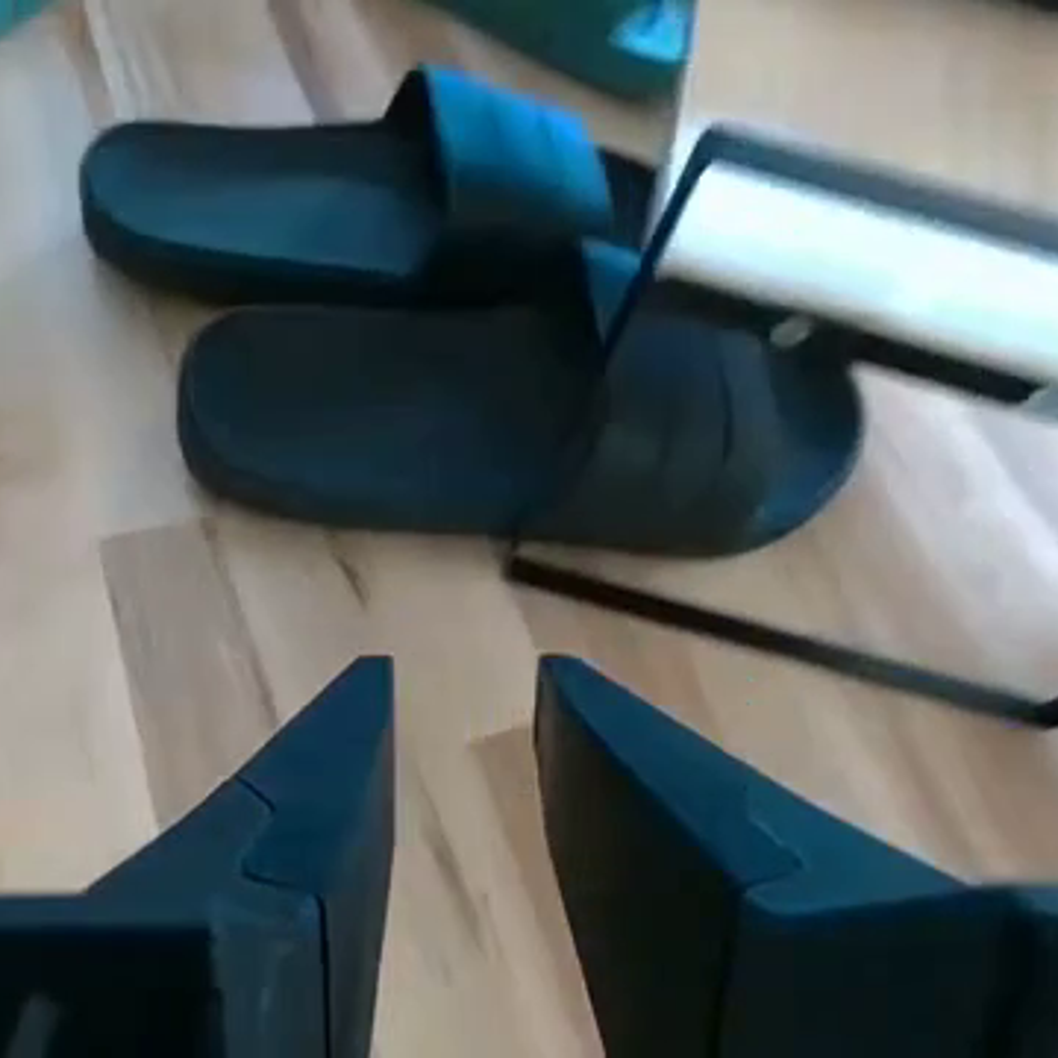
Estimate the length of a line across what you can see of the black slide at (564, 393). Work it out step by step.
Real span ≈ 26.4 cm
Opposite edges: (182, 362), (861, 417)
Apparent span = √((861 − 182)² + (417 − 362)²) = 681 px
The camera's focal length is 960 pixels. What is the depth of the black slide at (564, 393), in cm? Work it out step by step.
Distance = focal length × real span ÷ apparent span = 960 × 26.4 ÷ 681 = 37.2 cm
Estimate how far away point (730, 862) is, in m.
0.062
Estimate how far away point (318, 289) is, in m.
0.362
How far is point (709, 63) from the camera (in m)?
0.278
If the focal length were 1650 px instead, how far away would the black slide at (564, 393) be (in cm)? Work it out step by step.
Distance = focal length × real span ÷ apparent span = 1650 × 26.4 ÷ 681 = 64.0 cm
